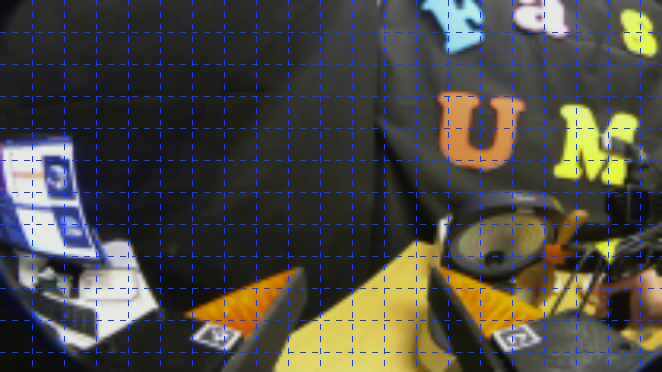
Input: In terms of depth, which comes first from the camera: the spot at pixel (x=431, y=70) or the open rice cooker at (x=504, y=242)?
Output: the open rice cooker at (x=504, y=242)
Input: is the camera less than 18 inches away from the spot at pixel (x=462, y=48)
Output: nope
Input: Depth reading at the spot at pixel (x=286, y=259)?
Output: 36.4 inches
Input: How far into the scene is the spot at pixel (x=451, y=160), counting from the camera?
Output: 35.0 inches
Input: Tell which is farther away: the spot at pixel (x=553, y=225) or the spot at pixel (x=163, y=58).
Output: the spot at pixel (x=163, y=58)
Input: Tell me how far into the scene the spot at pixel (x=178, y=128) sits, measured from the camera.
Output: 24.0 inches
